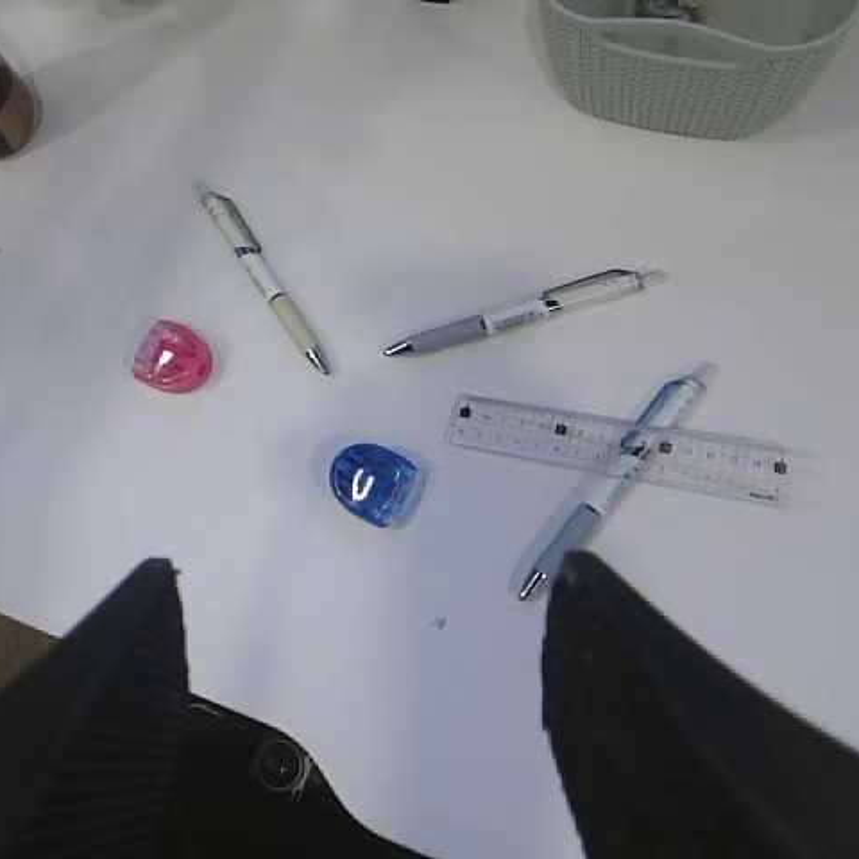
> Putting the beige pen located at (x=233, y=228) and the grey pen located at (x=611, y=285) in a lunchbox without changing their sideways order in the image, on which side does the beige pen located at (x=233, y=228) end up: left or right?
Left.
> Which of the grey pen located at (x=611, y=285) or the beige pen located at (x=233, y=228) could be slid right, as the camera sees it, without getting any closer to the other?
The grey pen.
